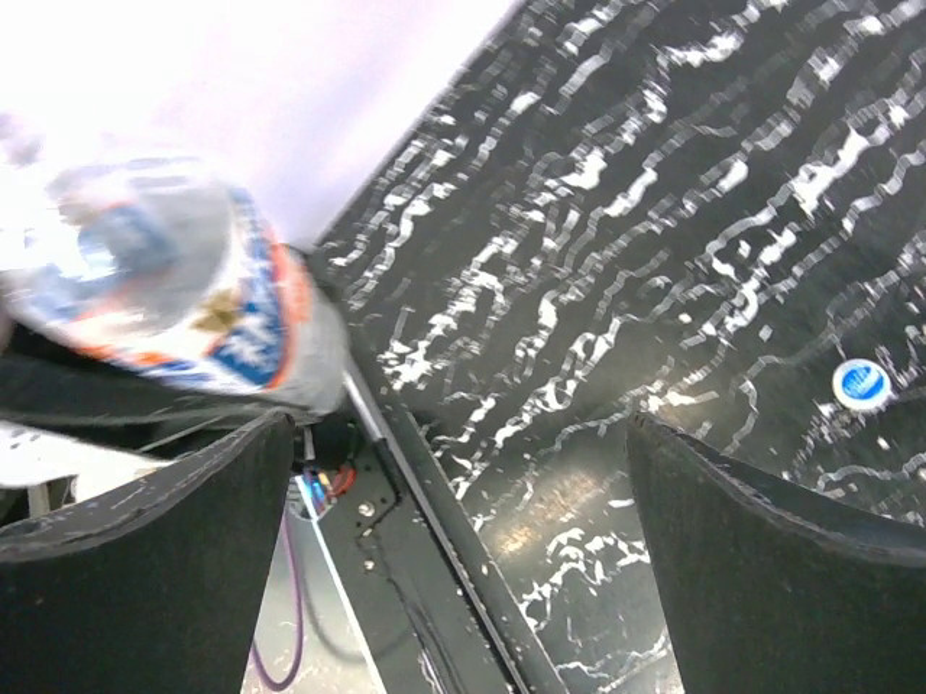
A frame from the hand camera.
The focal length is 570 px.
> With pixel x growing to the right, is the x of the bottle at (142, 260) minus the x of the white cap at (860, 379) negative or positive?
negative
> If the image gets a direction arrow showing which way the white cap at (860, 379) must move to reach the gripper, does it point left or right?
left
